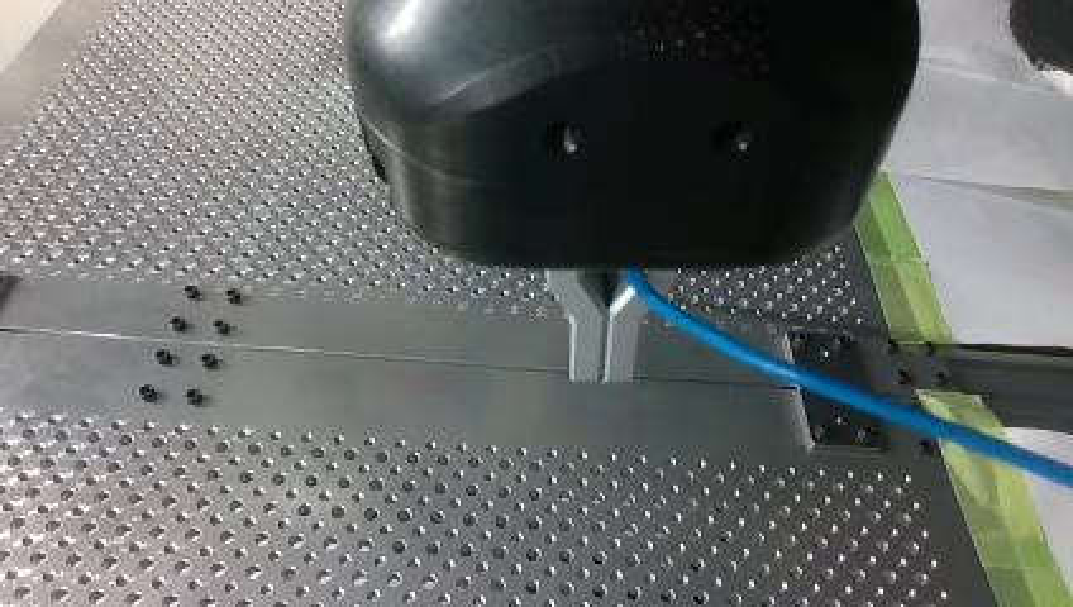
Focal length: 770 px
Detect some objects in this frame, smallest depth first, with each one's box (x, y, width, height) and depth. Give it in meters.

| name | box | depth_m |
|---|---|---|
| green tape | [916, 389, 157, 218] | 0.513 |
| black metal bracket | [790, 334, 98, 116] | 0.539 |
| black metal bracket | [787, 331, 177, 66] | 0.581 |
| green tape | [855, 175, 97, 169] | 0.621 |
| white paper sheet | [891, 177, 182, 169] | 0.669 |
| white paper sheet | [883, 63, 190, 127] | 0.815 |
| white paper sheet | [919, 0, 129, 86] | 0.958 |

